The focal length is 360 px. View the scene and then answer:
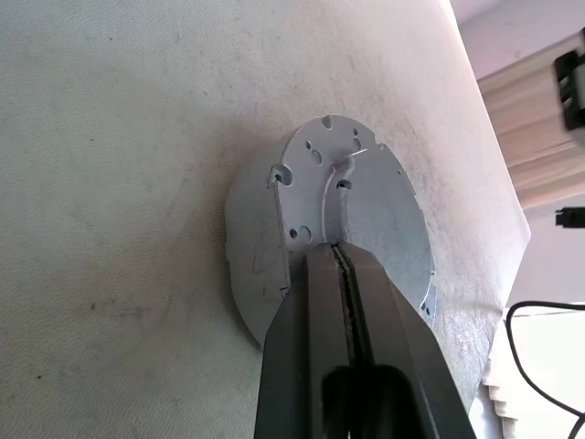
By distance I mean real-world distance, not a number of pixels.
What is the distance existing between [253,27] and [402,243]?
11.9 centimetres

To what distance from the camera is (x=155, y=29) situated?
122 mm

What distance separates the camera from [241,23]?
6.25 inches

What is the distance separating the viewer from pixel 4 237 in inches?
3.03

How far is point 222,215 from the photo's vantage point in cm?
12.3

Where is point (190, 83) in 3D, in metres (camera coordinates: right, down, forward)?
(-0.037, -0.050, 0.128)

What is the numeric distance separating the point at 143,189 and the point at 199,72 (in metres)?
0.055

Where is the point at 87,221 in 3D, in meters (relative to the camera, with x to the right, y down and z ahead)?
(-0.052, 0.000, 0.090)

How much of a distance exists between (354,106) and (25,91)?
17.5 cm

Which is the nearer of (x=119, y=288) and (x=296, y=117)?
(x=119, y=288)

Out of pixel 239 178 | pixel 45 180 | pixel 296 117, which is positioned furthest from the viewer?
pixel 296 117

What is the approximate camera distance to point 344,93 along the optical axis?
218mm

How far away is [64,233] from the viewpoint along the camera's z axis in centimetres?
8.6

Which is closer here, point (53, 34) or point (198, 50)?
point (53, 34)

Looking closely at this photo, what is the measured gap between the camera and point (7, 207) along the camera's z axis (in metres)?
0.079

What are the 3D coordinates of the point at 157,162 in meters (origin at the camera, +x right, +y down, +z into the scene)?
(-0.042, -0.018, 0.110)

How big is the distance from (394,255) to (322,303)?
7.3cm

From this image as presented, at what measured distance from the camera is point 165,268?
103 mm

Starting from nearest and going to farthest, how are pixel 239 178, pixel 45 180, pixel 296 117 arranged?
pixel 45 180 < pixel 239 178 < pixel 296 117

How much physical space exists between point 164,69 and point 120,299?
0.077 m

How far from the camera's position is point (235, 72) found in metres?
0.148

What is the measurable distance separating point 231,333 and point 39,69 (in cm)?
8.9

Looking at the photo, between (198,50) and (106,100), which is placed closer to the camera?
(106,100)
